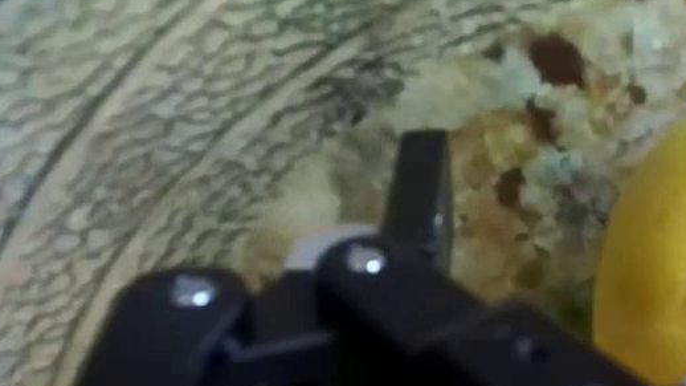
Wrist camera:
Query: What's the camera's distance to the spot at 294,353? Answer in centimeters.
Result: 11.7
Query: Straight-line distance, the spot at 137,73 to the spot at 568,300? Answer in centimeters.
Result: 10.3
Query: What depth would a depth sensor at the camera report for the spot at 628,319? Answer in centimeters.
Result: 13.3
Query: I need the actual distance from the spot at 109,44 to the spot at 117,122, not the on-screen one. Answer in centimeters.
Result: 1.6
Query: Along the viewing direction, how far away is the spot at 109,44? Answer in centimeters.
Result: 11.8
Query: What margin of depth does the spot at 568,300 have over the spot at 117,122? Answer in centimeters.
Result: 6.0
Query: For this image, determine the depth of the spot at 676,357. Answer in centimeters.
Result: 12.5
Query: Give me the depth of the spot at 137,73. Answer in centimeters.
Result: 12.6
